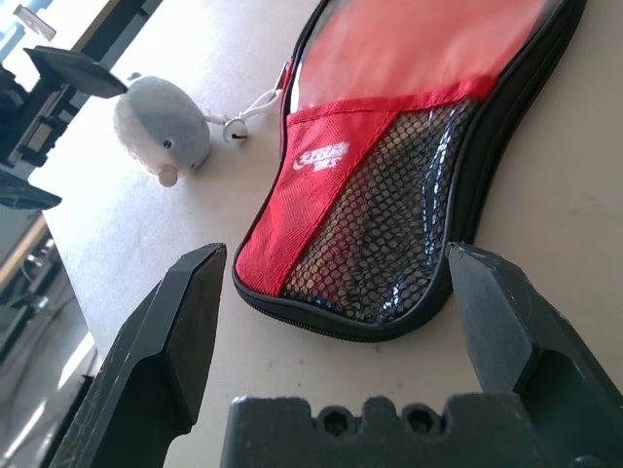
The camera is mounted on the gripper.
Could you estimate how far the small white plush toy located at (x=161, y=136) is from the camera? Somewhere near 0.283 m.
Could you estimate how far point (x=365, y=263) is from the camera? Somewhere near 0.170 m.
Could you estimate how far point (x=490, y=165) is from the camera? Somewhere near 0.163 m.
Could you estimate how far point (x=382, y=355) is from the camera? Somewhere near 0.157 m.
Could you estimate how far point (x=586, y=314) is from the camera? Somewhere near 0.124 m.
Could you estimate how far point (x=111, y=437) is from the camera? Somewhere near 0.062 m.
